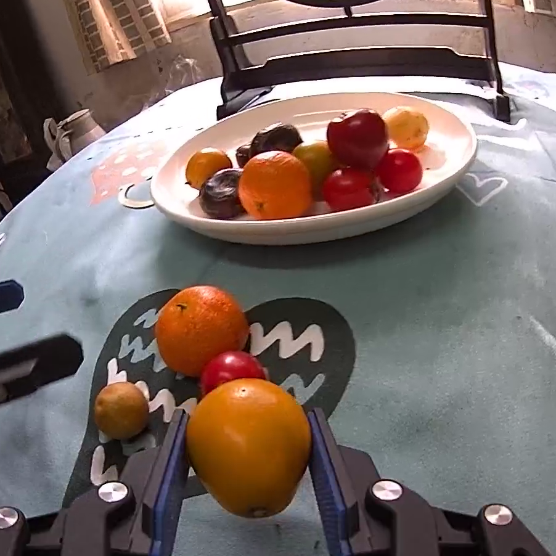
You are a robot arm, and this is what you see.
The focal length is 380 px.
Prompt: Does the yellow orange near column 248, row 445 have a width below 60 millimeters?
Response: Yes.

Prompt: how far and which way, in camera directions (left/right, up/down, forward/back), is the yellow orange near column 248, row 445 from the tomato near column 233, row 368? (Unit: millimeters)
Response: 7 millimeters right / 14 millimeters down / 56 millimeters back.

